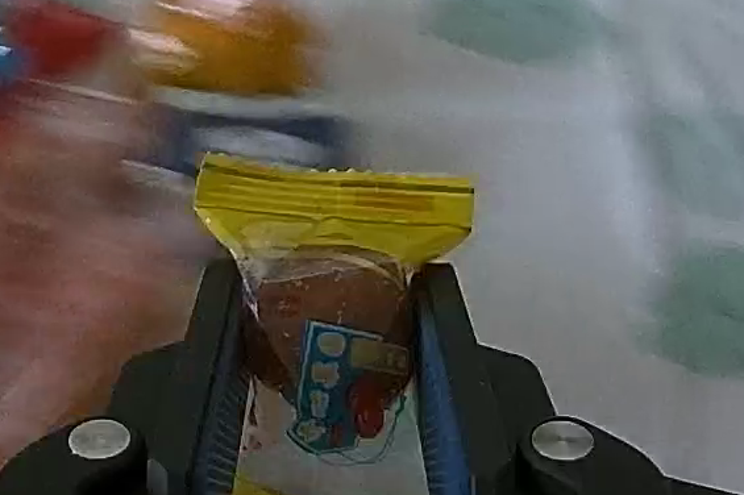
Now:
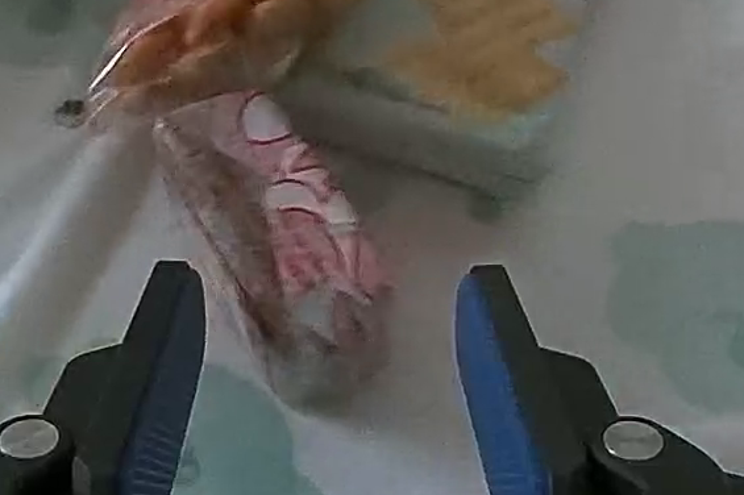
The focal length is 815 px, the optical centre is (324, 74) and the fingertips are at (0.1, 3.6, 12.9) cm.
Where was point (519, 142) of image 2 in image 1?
[318, 449]
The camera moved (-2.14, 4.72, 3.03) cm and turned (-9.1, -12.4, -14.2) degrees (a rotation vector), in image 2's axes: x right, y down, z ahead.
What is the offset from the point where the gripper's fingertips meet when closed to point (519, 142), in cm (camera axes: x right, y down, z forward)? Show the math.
In image 1: (318, 449)
Lens distortion: too large to triangulate
Depth ≈ 15.4 cm
Right of the camera = (x − centre x) × depth / focal length = (519 − 324) × 15.4 / 815 = 3.7 cm
Down from the camera = (y − centre y) × depth / focal length = (142 − 74) × 15.4 / 815 = 1.3 cm
From the fingertips = (right, down, depth) − fingertips = (3.7, 1.3, 15.4) − (0.1, 3.6, 12.9) = (3.6, -2.3, 2.5) cm
Between the fingers? no
